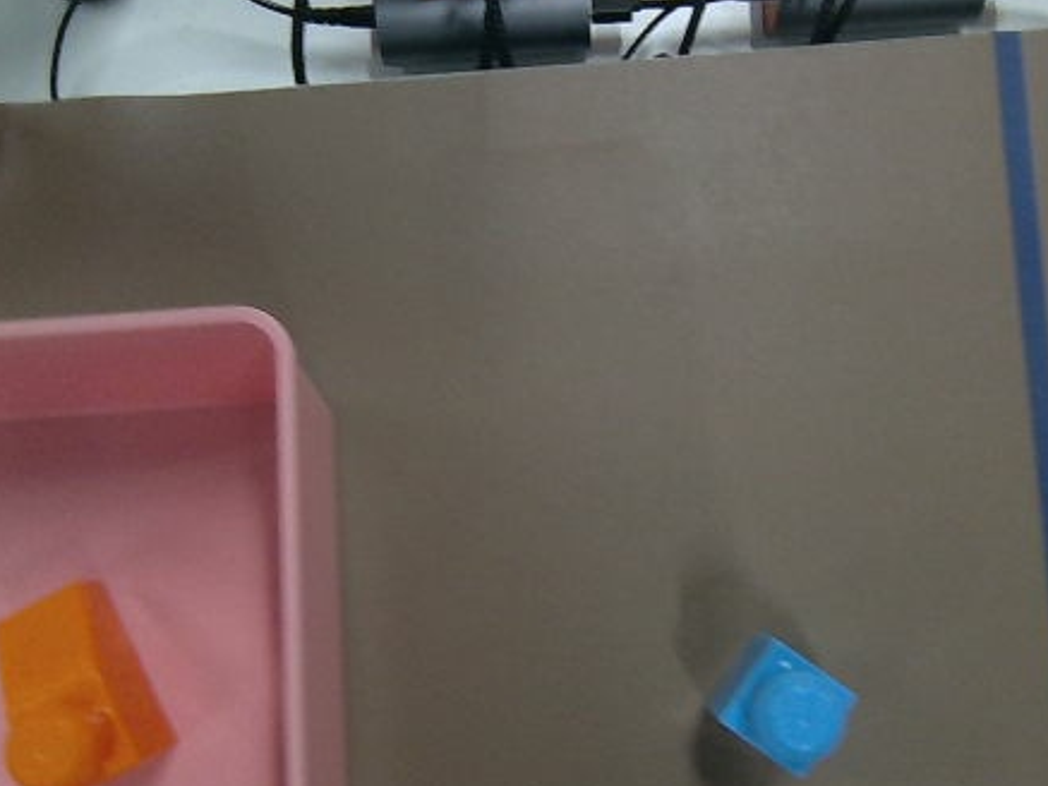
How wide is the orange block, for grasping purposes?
4.5 centimeters

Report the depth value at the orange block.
32.7 centimeters

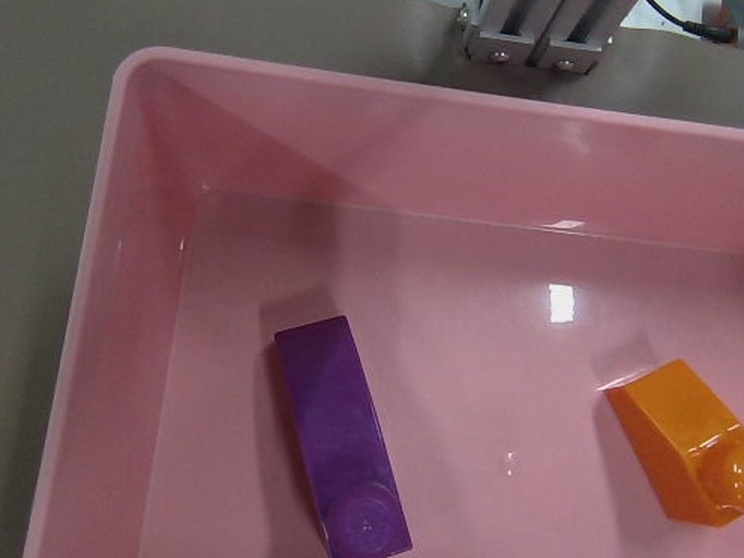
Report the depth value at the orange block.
27.0 centimeters

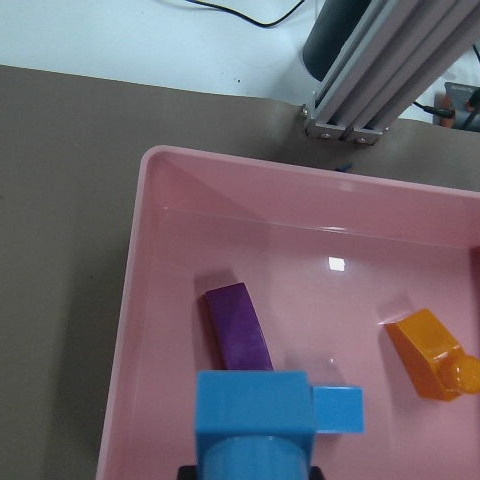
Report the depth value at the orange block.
33.8 centimeters

